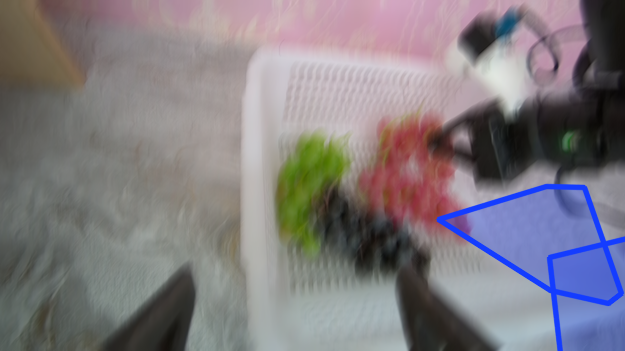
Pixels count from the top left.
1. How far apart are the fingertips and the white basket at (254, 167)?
~10 centimetres
